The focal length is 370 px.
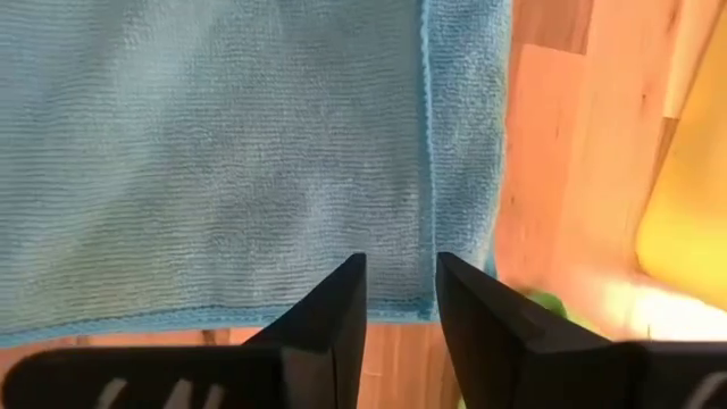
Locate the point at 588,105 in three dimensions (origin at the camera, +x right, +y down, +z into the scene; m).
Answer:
(0.095, -0.044, 0.158)

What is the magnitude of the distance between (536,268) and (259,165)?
0.12 m

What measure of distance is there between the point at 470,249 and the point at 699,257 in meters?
0.11

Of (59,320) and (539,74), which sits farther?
(539,74)

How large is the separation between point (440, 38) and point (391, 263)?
0.295 ft

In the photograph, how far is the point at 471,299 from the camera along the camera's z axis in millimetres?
77

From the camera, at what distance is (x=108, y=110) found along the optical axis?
4.82 inches

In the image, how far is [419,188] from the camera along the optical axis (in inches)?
5.81

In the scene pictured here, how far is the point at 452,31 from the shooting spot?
0.14 meters

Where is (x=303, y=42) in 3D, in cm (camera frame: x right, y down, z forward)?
(-2.3, -5.9, 13.2)

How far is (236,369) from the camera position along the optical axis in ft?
0.12

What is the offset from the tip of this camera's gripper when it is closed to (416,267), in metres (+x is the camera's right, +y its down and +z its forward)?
(0.009, 0.007, 0.042)

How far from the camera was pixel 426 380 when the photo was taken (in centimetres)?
15.9

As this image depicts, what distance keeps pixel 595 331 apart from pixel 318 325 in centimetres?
16.4

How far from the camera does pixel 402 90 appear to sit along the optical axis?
141mm

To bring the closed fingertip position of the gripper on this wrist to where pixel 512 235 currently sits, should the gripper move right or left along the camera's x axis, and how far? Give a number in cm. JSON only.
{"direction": "right", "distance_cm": 5.1}

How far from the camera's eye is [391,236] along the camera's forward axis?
148mm

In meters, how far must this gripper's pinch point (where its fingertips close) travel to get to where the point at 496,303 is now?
0.04

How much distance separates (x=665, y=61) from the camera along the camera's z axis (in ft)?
0.53

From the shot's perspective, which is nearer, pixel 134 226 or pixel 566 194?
pixel 134 226

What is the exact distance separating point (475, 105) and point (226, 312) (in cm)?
12.6

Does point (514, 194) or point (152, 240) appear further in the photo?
point (514, 194)

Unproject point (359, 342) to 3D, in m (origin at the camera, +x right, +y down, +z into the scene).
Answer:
(-0.002, 0.031, 0.084)

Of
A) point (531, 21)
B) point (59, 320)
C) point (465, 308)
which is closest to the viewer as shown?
point (465, 308)

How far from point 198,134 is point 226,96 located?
1.7 centimetres

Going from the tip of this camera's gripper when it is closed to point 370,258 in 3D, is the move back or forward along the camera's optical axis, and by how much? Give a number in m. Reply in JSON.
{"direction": "forward", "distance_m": 0.038}

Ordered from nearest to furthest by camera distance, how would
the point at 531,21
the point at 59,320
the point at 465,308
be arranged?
the point at 465,308 < the point at 59,320 < the point at 531,21
